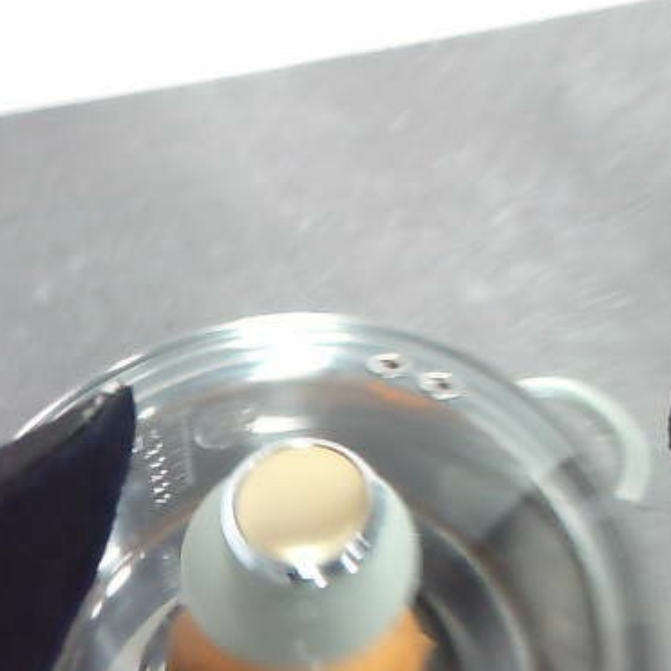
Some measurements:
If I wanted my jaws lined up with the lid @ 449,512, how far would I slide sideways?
0.7 in right
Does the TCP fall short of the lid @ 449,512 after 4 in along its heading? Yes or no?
yes
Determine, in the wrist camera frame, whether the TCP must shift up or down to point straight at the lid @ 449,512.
down
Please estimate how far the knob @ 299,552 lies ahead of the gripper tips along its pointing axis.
2.4 in
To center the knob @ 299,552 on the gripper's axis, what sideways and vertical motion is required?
1.1 in left, then 3.3 in down
